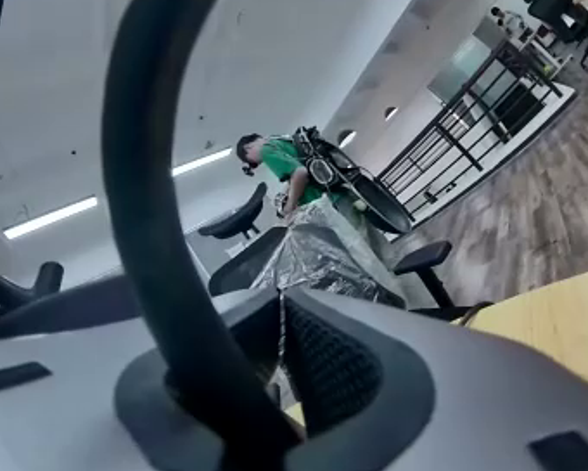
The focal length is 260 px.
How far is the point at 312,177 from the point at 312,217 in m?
0.46

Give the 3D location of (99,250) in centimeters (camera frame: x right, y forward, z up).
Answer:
(-322.3, 383.5, -40.5)

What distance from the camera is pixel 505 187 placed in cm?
207.8

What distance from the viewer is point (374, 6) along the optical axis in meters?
2.44

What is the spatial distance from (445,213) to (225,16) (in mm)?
3836

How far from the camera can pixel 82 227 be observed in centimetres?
362.9

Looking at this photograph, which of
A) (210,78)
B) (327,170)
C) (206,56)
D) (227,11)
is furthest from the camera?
(210,78)

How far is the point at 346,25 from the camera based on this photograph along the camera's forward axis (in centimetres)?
281.5

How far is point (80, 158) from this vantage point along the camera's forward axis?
9.826 feet

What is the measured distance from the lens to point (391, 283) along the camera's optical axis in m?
0.94

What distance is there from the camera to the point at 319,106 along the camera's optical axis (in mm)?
3868

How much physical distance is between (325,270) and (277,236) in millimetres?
235

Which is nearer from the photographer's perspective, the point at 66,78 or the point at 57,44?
the point at 57,44

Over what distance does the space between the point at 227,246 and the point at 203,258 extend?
19.90 inches

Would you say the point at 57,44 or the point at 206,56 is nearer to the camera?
the point at 57,44

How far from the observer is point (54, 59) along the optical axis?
1644 millimetres

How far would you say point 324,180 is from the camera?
1413mm

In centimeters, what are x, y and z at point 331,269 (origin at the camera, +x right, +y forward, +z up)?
(13.2, 95.5, -12.2)

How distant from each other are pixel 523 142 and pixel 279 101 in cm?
381.3

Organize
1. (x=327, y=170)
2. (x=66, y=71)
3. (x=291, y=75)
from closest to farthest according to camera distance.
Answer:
(x=327, y=170) → (x=66, y=71) → (x=291, y=75)

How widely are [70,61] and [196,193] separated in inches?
127.76

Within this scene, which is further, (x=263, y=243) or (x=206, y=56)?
(x=206, y=56)

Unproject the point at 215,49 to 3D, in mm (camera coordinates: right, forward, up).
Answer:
(-1091, 2876, 2507)
